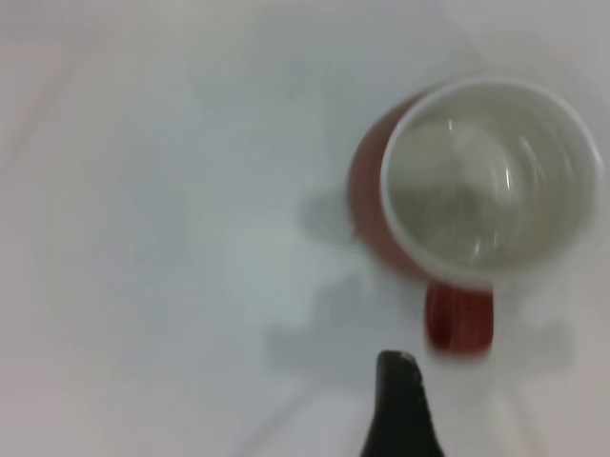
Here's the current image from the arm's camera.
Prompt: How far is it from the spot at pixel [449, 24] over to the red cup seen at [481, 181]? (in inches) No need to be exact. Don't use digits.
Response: three inches

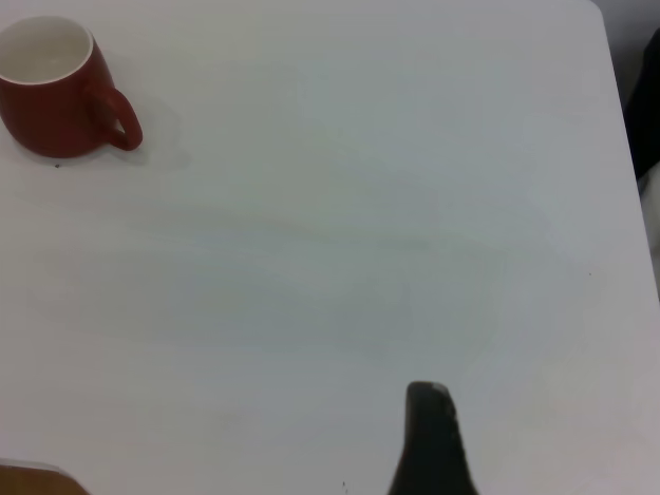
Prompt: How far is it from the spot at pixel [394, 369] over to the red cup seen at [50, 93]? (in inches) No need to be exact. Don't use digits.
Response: thirteen inches

